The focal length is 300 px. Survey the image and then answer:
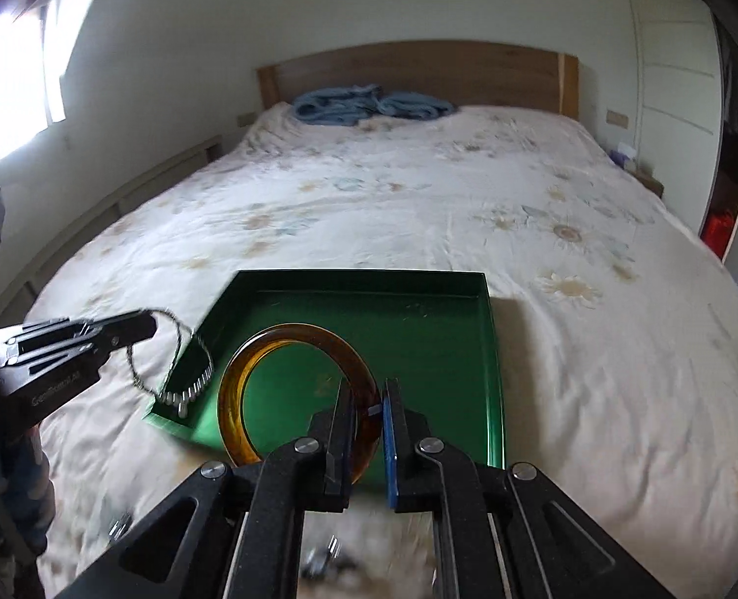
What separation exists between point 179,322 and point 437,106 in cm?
134.0

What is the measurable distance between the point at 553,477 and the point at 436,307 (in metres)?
0.207

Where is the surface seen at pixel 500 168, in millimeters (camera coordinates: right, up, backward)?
(343, 346, -690)

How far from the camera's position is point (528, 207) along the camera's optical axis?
49.3 cm

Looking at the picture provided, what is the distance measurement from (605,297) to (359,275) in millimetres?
309

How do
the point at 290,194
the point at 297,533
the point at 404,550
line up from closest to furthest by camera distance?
1. the point at 297,533
2. the point at 404,550
3. the point at 290,194

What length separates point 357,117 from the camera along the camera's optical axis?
1.210 m

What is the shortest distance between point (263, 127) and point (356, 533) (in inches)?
63.85

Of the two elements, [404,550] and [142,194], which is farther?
[142,194]

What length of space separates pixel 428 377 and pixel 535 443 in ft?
0.366

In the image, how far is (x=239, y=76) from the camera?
1.444 meters

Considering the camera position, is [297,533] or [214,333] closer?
[297,533]

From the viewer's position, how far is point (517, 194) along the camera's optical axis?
54.1 centimetres

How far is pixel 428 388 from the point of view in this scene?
249 millimetres

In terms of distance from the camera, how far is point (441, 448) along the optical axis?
0.247ft

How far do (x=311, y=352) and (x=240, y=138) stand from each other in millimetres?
2071

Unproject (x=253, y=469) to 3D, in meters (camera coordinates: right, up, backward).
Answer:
(-0.031, -0.046, -0.069)

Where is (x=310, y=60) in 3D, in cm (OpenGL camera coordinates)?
(-33.2, 138.2, -132.7)

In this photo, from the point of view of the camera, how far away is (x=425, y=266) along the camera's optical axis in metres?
0.384

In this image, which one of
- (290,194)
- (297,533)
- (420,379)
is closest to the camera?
(297,533)

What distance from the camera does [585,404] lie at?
0.204 metres

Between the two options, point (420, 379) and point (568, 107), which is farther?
point (568, 107)

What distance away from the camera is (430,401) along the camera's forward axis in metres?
0.240
